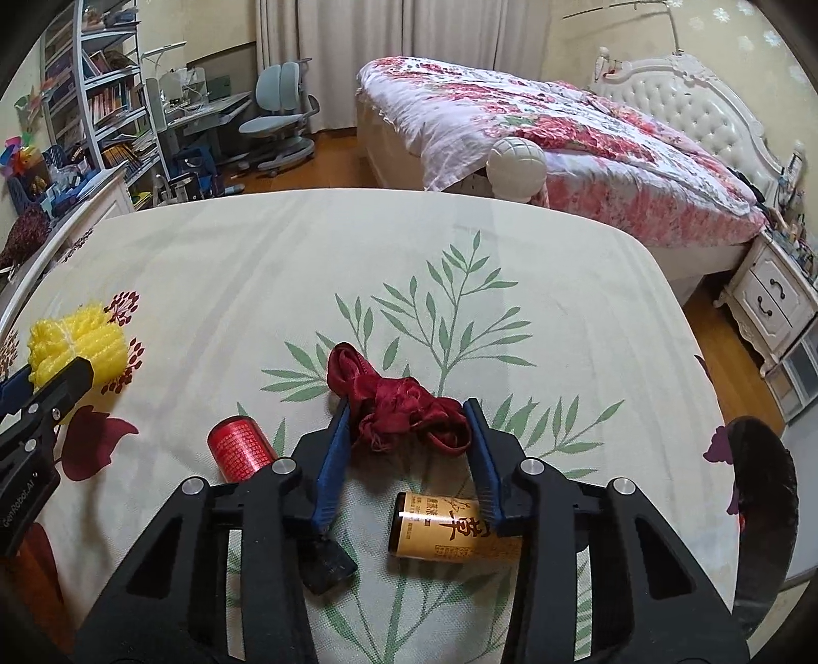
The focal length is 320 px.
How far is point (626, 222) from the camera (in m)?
0.565
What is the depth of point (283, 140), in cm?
194.3
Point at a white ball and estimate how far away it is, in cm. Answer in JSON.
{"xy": [517, 171], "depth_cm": 39.6}
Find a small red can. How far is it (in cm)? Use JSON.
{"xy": [241, 447], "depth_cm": 9.6}
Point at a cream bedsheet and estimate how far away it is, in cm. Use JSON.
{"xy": [511, 244], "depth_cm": 21.5}
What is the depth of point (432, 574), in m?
0.089
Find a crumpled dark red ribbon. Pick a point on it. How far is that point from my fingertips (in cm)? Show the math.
Where the fingertips would meet: at (412, 416), depth ≈ 12.9 cm
Crumpled dark red ribbon: at (403, 408), depth ≈ 10.6 cm
Ahead = object depth - fingertip depth = 10.6 - 12.9 = -2.3 cm
Right of the fingertips ≈ -0.3 cm
Down from the fingertips ≈ -0.9 cm
Total distance = √(ahead² + right² + down²) = √((-2.3)² + (-0.3)² + (-0.9)²) = 2.5 cm
